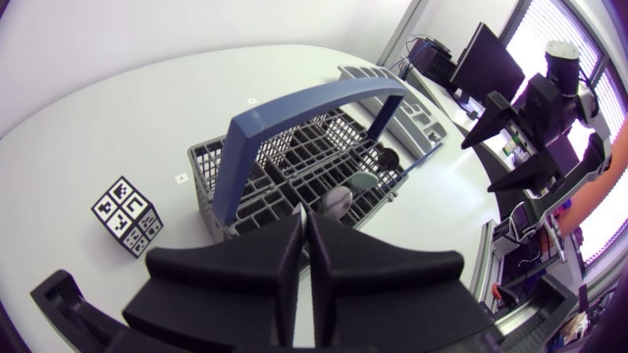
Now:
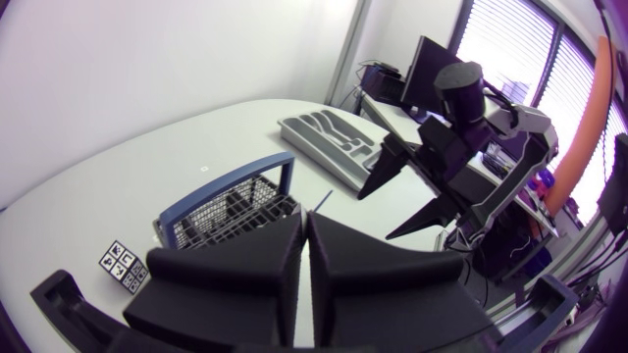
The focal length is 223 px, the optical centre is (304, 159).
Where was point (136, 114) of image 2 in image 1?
[173, 34]
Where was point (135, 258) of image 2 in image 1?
[148, 205]
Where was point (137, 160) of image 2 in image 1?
[167, 83]
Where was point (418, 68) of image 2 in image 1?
[472, 52]
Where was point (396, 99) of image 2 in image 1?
[444, 78]
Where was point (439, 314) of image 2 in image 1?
on the gripper
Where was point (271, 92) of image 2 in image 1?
[322, 41]
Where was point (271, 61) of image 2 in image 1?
[329, 8]
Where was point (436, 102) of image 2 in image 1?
[482, 89]
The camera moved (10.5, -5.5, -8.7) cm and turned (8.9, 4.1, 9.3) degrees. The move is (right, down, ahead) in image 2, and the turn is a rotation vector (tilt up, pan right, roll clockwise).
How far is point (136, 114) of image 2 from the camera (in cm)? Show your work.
Match in image 1: (173, 34)
Lens distortion: too large to triangulate
Estimated depth: about 53.6 cm
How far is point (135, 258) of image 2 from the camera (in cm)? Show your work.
Match in image 1: (148, 205)
Lens distortion: too large to triangulate
Estimated depth: about 25.5 cm
